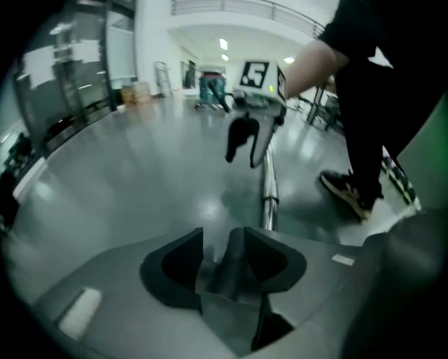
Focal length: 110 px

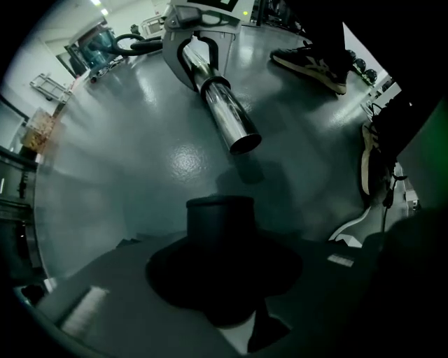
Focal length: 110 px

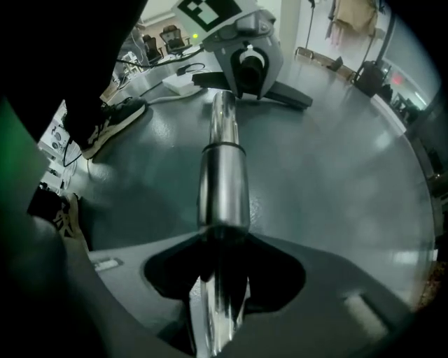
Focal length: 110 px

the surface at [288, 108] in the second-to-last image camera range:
0.170 m
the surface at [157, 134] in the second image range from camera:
0.150 m
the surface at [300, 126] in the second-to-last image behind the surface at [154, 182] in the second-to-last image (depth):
0.027 m
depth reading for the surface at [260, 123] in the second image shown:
0.159 m
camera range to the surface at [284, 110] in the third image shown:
0.183 m
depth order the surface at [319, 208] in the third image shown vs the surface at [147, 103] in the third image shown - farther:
The surface at [147, 103] in the third image shown
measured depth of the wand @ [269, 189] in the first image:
0.282 m
